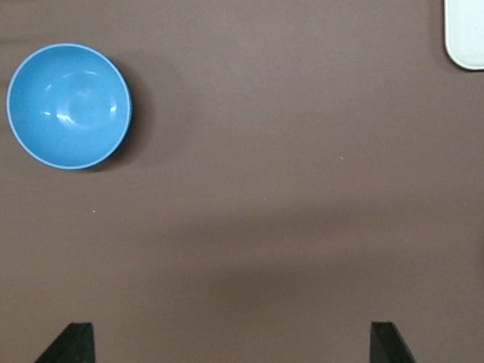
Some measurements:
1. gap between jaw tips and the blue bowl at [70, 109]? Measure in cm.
44.8 centimeters
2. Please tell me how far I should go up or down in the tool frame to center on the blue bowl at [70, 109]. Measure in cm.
up: 8.3 centimeters
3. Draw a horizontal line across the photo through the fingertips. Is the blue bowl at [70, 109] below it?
no
